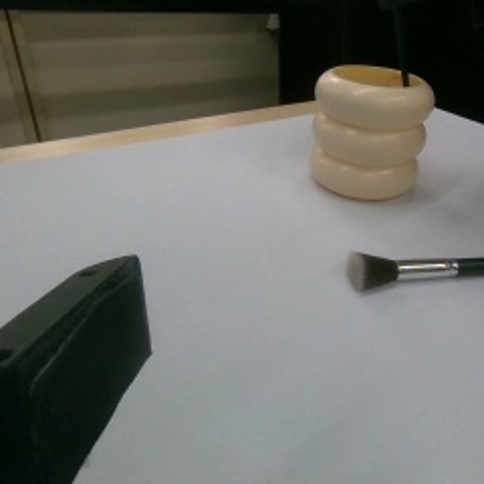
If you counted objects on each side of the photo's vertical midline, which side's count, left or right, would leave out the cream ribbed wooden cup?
left
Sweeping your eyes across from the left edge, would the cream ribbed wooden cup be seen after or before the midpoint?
after
